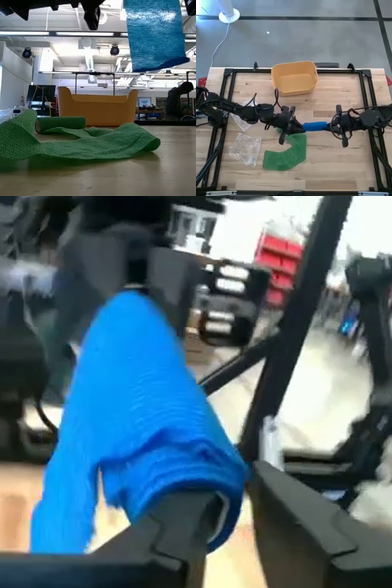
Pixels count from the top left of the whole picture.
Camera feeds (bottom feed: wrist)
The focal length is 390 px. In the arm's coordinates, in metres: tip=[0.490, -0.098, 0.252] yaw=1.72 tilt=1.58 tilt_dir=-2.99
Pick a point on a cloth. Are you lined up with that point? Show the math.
Cloth: pixel (145, 427)
Where the gripper would land, going straight down: (225, 479)
Error right in the image ~ -0.024 m
Error up in the image ~ 0.006 m
Image right, in the arm's axes = (cos(yaw), sin(yaw)) = (cos(1.72), sin(1.72)) = (-0.149, 0.989)
Image up, in the arm's axes = (-sin(yaw), cos(yaw)) = (-0.989, -0.149)
Move = error right * image right + error up * image up = -0.024 * (-0.149, 0.989) + 0.006 * (-0.989, -0.149) = (-0.002, -0.025) m
Goal = tip + move = (0.490, -0.098) + (-0.002, -0.025) = (0.488, -0.123) m
Distance to move = sqrt((-0.002)**2 + (-0.025)**2) = 0.025 m
Lined up (within 0.02 m)? 0.025 >= 0.02, so no
